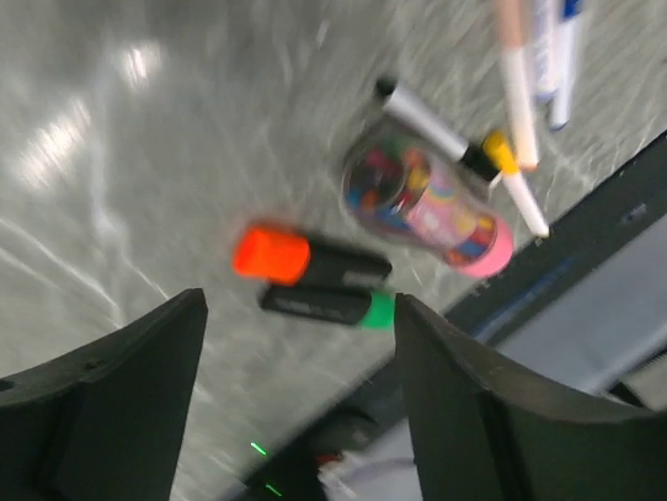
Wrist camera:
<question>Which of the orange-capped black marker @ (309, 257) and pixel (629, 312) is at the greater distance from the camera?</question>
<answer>pixel (629, 312)</answer>
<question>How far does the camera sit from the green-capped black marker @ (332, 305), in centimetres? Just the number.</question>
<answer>29.4</answer>
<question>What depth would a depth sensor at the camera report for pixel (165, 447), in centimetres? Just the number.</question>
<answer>11.3</answer>
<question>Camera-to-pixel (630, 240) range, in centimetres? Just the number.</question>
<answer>45.4</answer>
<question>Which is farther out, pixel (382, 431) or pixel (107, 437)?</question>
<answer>pixel (382, 431)</answer>
